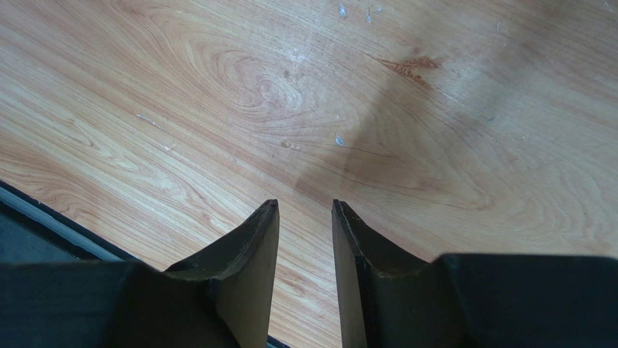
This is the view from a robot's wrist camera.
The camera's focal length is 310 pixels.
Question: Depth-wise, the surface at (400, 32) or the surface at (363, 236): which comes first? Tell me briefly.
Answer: The surface at (363, 236).

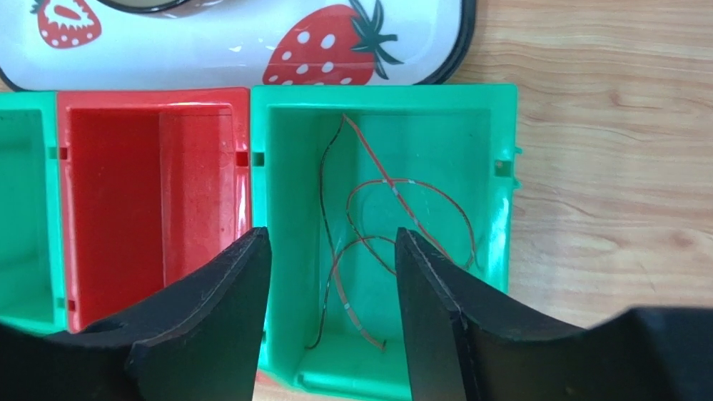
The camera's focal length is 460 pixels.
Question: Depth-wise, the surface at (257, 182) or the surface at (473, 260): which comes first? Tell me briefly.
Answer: The surface at (257, 182).

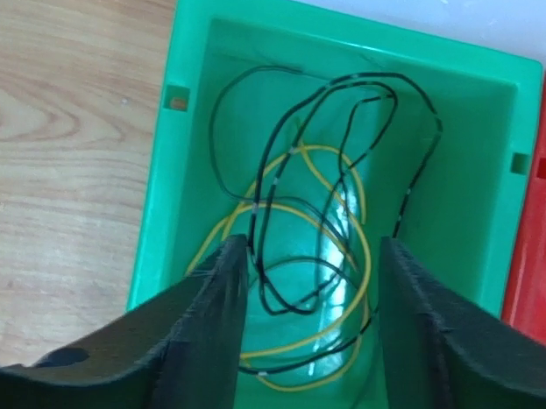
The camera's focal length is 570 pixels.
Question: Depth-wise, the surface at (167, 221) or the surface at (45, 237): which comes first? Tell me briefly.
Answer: The surface at (167, 221).

